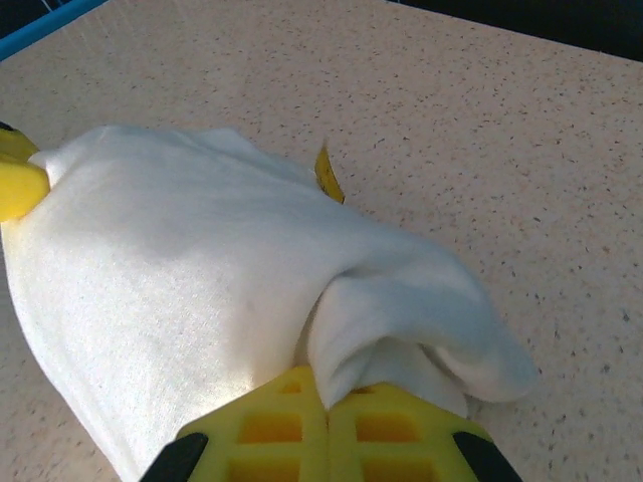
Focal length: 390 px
depth to the spot at [177, 182] = 133 mm.
depth of the spot at [232, 179] = 133 mm.
the spot at [93, 107] to the spot at [207, 337] straight line = 384 mm.
the spot at [93, 107] z distance from camera = 389 mm.
straight-line distance the spot at [447, 89] to the spot at [232, 179] = 255 mm.
